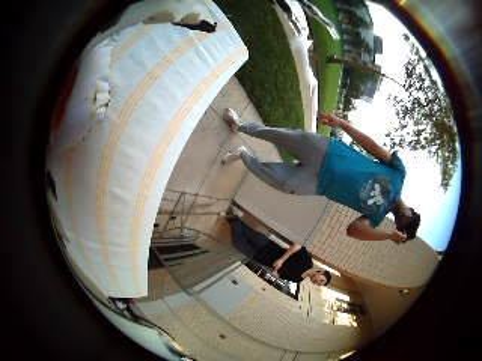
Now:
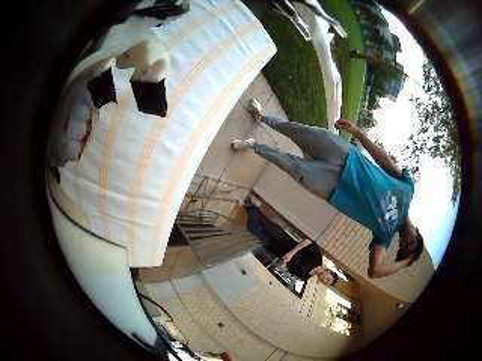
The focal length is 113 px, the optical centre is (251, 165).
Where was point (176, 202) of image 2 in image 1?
[146, 242]
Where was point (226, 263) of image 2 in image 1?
[216, 276]
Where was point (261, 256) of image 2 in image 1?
[250, 264]
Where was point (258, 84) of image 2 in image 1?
[233, 93]
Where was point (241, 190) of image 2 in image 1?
[221, 202]
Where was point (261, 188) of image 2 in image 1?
[241, 198]
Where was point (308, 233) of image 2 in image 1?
[293, 239]
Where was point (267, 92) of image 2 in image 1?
[243, 100]
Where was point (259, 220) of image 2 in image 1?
[243, 231]
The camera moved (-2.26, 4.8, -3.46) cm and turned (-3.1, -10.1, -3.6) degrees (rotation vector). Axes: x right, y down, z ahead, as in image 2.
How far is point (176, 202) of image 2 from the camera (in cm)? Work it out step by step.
Same point in image 1: (146, 242)
Lens distortion: too large to triangulate
Depth ≈ 20.4 cm
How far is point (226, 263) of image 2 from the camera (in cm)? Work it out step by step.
Same point in image 1: (216, 276)
Lens distortion: too large to triangulate
Depth ≈ 273.1 cm
